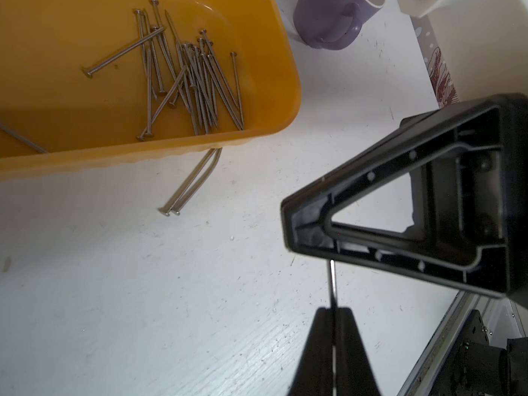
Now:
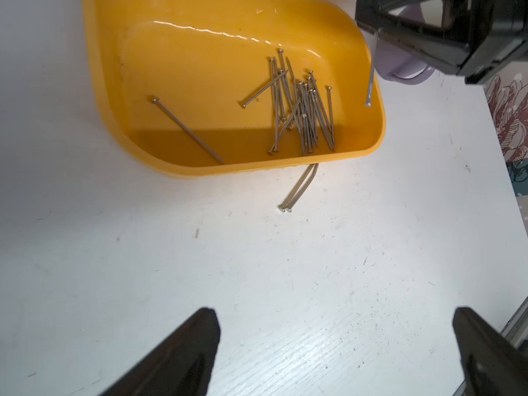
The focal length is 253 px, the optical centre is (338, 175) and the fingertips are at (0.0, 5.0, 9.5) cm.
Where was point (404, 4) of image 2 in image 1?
out of view
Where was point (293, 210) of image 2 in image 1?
[183, 212]
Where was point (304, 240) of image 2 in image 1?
[204, 249]
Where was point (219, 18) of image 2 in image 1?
out of view
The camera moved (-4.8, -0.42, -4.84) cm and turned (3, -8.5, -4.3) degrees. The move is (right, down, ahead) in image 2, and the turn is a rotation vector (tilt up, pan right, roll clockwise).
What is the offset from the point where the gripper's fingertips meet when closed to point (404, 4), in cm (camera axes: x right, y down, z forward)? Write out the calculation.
Same point in image 1: out of view, so can't triangulate
Depth ≈ 16.4 cm
Right of the camera ≈ 4.3 cm
Down from the camera ≈ -10.4 cm
From the fingertips = (right, down, depth) − fingertips = (4.3, -10.4, 16.4) − (0.0, 5.0, 9.5) = (4.3, -15.4, 6.9) cm
Between the fingers? no
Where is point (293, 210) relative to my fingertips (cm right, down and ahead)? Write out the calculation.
Same point in image 1: (183, 212)
Lens distortion: small
Corrected for the turn = (183, 212) rotated by (-3, 8.5, 4.3) degrees = (227, 213)
Parallax in x = 227 − 293 = -66 px
Pixels from centre = 227 − 338 = -111 px
Depth = (focal length × move right − pixels from centre × move ahead) ÷ parallax = (253 × (-4.8) − (-111) × (-4.84)) ÷ (-66) = (-1214.4 − 537.24) ÷ (-66) = -1751.64 ÷ (-66) = 26.5 cm
Right of the camera ≈ -4.8 cm
Down from the camera ≈ 3.5 cm
From the fingertips = (right, down, depth) − fingertips = (-4.8, 3.5, 26.5) − (0.0, 5.0, 9.5) = (-4.8, -1.5, 17.0) cm
Between the fingers? no
